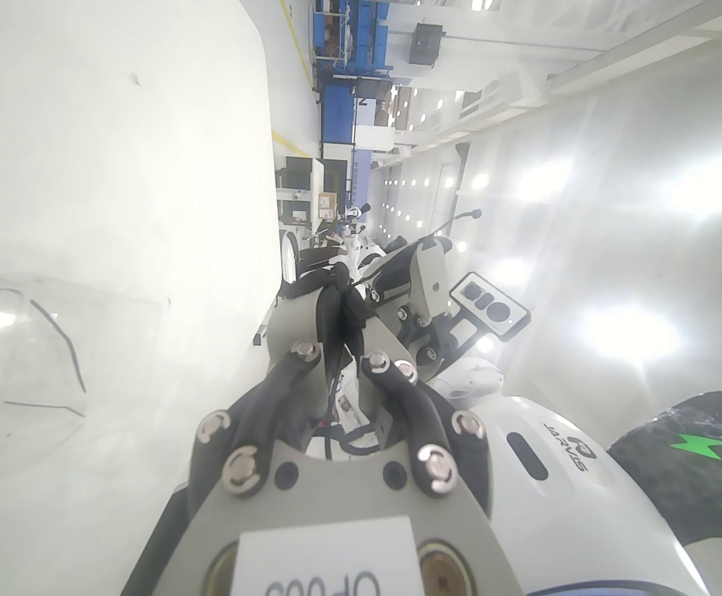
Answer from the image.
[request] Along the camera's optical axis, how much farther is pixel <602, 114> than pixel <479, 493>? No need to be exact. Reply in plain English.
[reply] The depth of pixel <602, 114> minus the depth of pixel <479, 493> comes out to 3.1 m.
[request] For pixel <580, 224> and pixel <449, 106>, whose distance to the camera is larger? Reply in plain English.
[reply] Given pixel <580, 224> and pixel <449, 106>, the farther one from the lens is pixel <449, 106>.
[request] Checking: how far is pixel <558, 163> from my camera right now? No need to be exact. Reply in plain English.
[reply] Pixel <558, 163> appears at a camera distance of 3.7 m.
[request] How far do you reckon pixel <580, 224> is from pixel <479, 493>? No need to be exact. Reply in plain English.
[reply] Straight-line distance, pixel <580, 224> to pixel <479, 493>: 4.6 m.
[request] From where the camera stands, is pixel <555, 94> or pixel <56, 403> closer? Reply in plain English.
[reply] Looking at pixel <555, 94> and pixel <56, 403>, what sits nearer the lens is pixel <56, 403>.
